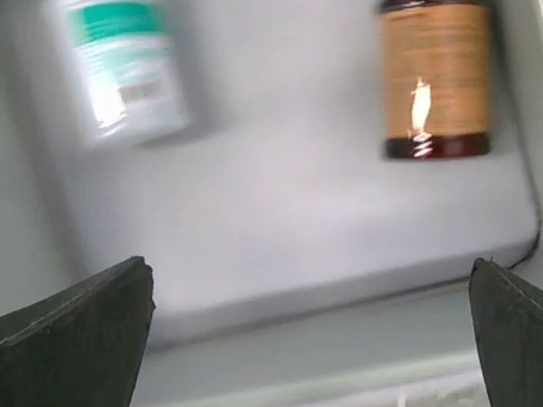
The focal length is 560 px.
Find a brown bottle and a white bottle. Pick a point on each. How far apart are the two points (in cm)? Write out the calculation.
Brown bottle: pixel (433, 11), depth ~ 20.9 cm
White bottle: pixel (107, 11), depth ~ 22.6 cm
Offset in the image plane ~ 13.0 cm
Depth offset = 22.6 - 20.9 = 1.7 cm
Straight-line distance = sqrt(offset in the image plane**2 + depth offset**2) = sqrt(13.0**2 + 1.7**2) = 13.1 cm
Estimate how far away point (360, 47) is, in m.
0.26
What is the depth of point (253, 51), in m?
0.26
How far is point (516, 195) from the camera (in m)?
0.25
